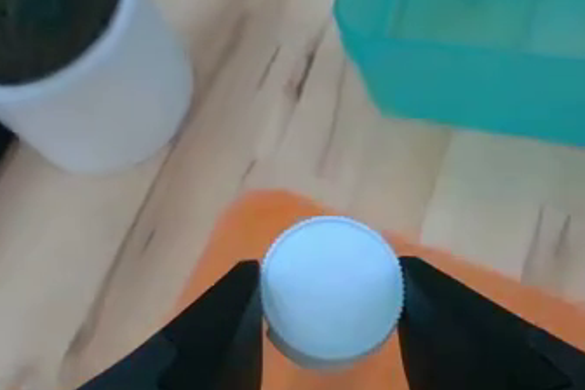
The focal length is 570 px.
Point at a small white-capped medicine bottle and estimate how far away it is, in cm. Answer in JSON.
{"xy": [333, 282], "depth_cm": 9.9}
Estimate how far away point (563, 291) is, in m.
0.222
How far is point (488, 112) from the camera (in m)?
0.238
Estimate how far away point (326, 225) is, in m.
0.103
